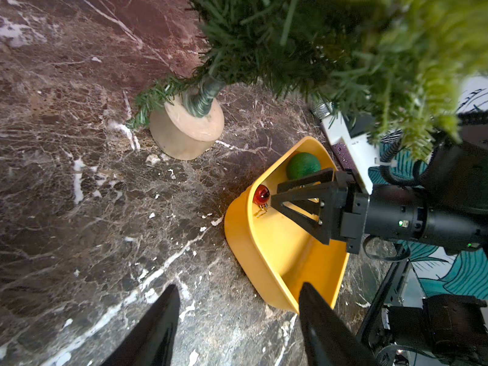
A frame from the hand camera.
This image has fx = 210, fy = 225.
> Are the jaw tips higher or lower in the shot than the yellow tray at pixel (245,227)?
The jaw tips are lower in the shot.
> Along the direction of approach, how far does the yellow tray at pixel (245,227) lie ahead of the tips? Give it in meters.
Around 0.096 m forward.
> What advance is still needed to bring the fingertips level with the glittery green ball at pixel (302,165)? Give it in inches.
9.5 in.
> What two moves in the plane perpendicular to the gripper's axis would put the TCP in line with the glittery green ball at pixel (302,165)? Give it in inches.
The in-plane displacement from the gripper axis to the glittery green ball at pixel (302,165) amounts to 4.0 in to the right and 1.7 in down.
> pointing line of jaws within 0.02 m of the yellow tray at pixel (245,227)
No.
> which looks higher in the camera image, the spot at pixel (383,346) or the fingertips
The fingertips are higher in the camera image.
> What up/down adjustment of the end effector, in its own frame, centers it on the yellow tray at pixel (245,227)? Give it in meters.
The gripper's vertical error to the yellow tray at pixel (245,227), expressed in its own frame, is 0.043 m down.
